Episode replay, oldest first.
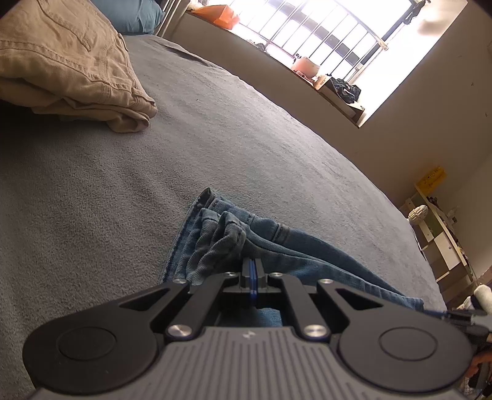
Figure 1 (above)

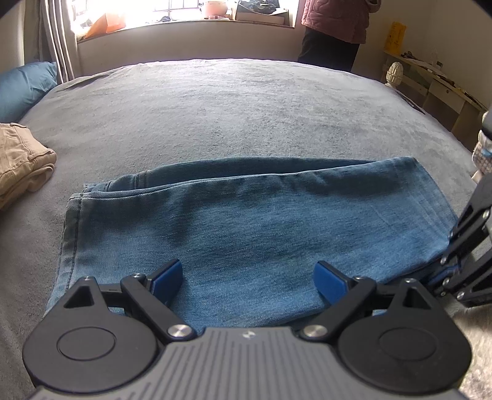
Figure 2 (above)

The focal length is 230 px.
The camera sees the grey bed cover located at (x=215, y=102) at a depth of 38.4 cm.
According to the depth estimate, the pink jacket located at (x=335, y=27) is 89.6 cm from the camera.
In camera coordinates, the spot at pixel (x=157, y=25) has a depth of 95.9 cm.
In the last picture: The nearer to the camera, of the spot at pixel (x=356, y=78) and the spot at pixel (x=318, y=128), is the spot at pixel (x=318, y=128).
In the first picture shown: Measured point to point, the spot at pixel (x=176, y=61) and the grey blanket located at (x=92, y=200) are 52.3 cm apart.
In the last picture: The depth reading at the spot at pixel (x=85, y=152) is 26.6 cm.
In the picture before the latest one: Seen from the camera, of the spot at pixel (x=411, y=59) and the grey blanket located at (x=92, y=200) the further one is the spot at pixel (x=411, y=59).
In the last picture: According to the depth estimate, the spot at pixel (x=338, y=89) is 53.6 cm from the camera.
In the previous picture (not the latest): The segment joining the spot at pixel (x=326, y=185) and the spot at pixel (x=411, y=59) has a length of 161.3 cm.
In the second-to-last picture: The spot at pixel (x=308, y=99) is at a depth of 135.2 cm.
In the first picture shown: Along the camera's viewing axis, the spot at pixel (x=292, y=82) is 130.3 cm out.
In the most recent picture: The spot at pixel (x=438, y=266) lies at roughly 16.6 cm from the camera.
